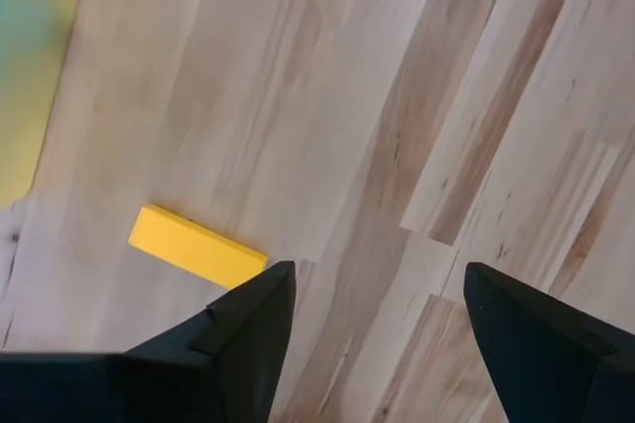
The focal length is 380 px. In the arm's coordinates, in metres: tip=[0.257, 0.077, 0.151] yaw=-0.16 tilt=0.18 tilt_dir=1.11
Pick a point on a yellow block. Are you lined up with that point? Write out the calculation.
Yellow block: pixel (168, 236)
Going straight down, the gripper lands at: (355, 202)
Offset right in the picture: about -0.128 m
Offset up in the picture: about -0.020 m
Picture right, in the arm's axes = (cos(yaw), sin(yaw)) = (cos(-0.16), sin(-0.16)) = (0.987, -0.159)
Picture up, in the arm's axes = (-sin(yaw), cos(yaw)) = (0.159, 0.987)
Move = offset right * picture right + offset up * picture up = -0.128 * (0.987, -0.159) + (-0.020) * (0.159, 0.987) = (-0.130, 0.001) m
Goal = tip + move = (0.257, 0.077) + (-0.130, 0.001) = (0.127, 0.078) m
Distance to move = sqrt((-0.130)^2 + 0.001^2) = 0.130 m
Lined up (within 0.02 m)? 0.130 >= 0.02, so no
